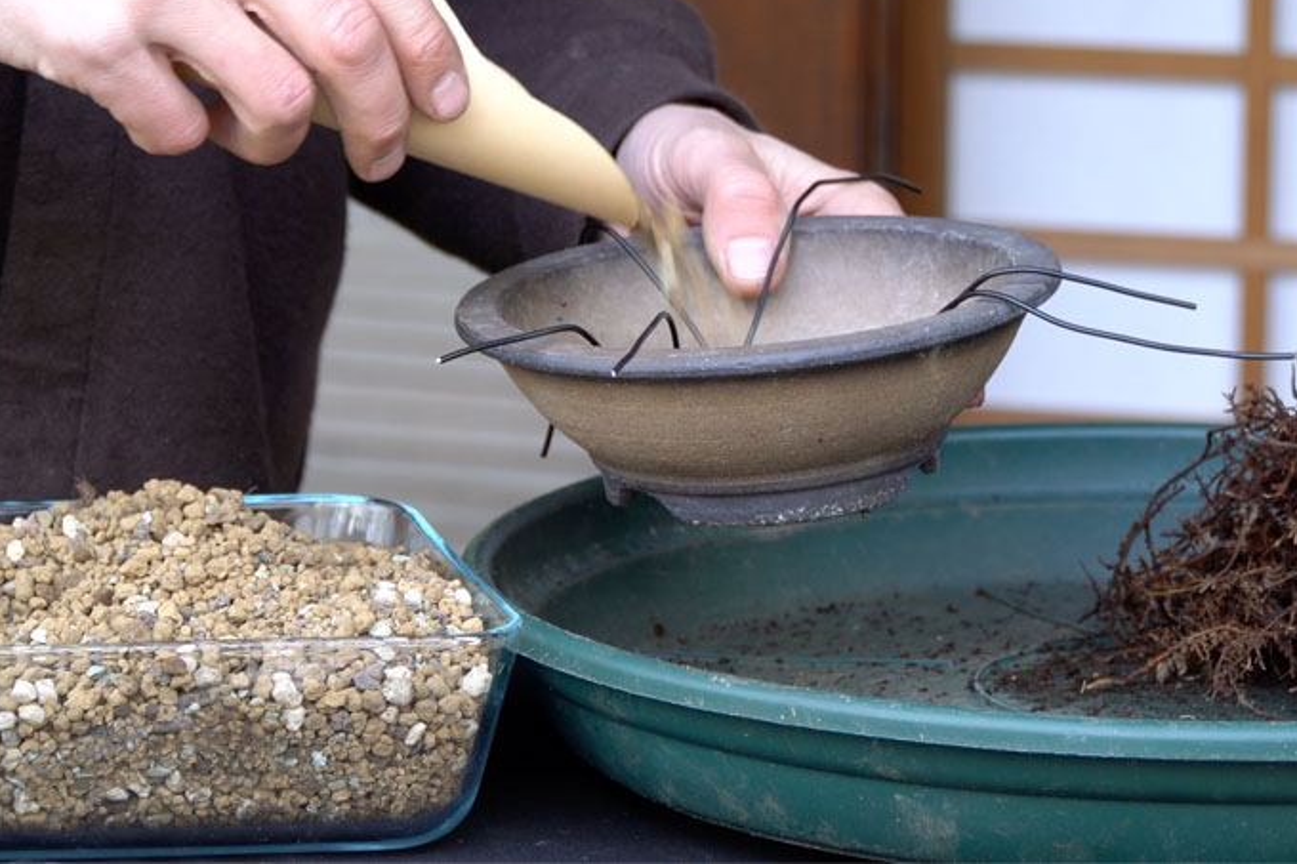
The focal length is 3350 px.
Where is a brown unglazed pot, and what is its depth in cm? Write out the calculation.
Position in the image: (777, 390)
Edges: (525, 390), (1051, 292)
Apparent span = sqrt((1051 - 525)^2 + (390 - 292)^2) = 535 px
Real span ≈ 16.0 cm
Depth = focal length * real span / apparent span = 3350 * 16.0 / 535 = 100.2 cm
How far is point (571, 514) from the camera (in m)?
1.124
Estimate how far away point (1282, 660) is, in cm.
100.4
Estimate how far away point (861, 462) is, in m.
1.009
